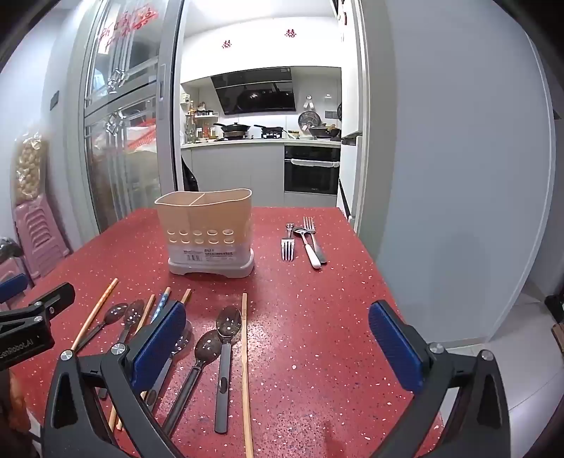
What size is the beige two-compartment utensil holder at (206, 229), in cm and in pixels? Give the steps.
True size ≈ 14.3 cm
Opposite edges: (203, 191), (206, 273)
Apparent size = √((206 - 203)² + (273 - 191)²) = 82 px
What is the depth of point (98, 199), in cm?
90.5
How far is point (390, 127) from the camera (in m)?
0.433
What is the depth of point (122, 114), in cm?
64.2
